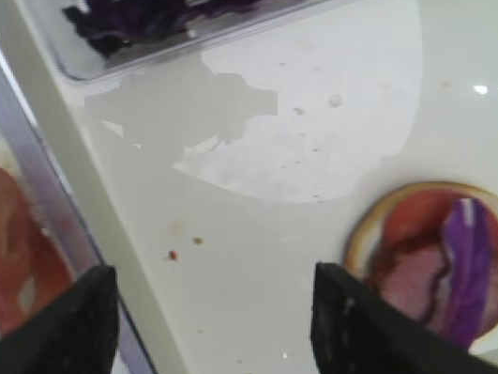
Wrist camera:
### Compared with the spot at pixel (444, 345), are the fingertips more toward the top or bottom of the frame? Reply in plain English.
The fingertips are closer to the top edge than the spot at pixel (444, 345).

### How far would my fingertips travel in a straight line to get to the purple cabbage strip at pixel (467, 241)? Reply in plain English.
Distance is 13.4 centimetres.

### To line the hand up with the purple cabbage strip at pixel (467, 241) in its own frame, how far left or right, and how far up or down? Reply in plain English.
You'd move 10.9 centimetres right and 2.3 centimetres down.

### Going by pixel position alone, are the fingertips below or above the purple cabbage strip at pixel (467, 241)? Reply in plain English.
The fingertips appear below the purple cabbage strip at pixel (467, 241) in the photo.

